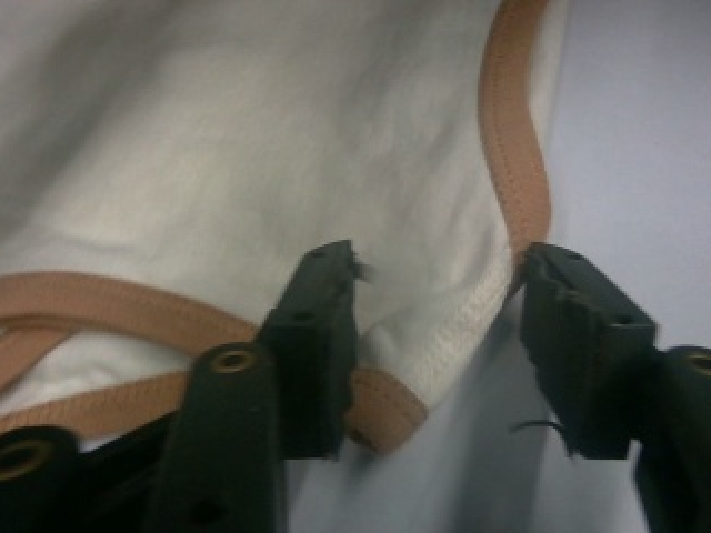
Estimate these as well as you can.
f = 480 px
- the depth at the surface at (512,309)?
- 9.4 cm
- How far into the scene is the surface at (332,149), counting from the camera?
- 13.1 cm
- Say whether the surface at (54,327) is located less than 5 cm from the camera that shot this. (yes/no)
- no
